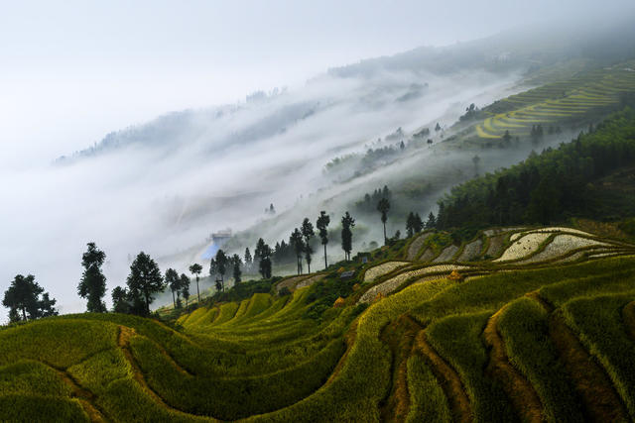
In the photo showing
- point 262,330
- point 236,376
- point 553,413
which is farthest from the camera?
point 262,330

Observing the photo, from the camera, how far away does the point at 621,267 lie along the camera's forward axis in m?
27.8

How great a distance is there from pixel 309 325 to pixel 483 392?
21.5 m

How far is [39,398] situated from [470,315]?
24325mm

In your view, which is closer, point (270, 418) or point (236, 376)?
point (270, 418)

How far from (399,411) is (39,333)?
24.0 meters

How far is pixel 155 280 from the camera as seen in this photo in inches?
2135

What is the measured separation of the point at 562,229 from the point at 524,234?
228 inches

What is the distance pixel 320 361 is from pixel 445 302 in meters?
10.7

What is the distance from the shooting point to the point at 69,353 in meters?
21.3

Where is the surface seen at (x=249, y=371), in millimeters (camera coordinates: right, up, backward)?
(-4236, -10017, -21594)

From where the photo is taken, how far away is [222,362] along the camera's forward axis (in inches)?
889

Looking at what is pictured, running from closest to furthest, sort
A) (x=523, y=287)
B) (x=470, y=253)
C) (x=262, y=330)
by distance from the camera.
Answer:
(x=523, y=287), (x=262, y=330), (x=470, y=253)

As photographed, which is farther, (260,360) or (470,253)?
(470,253)

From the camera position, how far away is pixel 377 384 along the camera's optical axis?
18641 mm

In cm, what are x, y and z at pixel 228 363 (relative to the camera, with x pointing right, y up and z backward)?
(-579, -990, -2259)

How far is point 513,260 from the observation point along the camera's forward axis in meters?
47.6

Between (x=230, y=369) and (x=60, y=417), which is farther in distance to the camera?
(x=230, y=369)

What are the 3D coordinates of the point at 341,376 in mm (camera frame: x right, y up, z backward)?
(1369, -9332, -19516)

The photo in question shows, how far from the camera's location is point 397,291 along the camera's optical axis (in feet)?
114

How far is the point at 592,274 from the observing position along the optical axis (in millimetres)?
27594

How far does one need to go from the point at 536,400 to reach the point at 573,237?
49.9 meters

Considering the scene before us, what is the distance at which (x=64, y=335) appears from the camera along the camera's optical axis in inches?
922
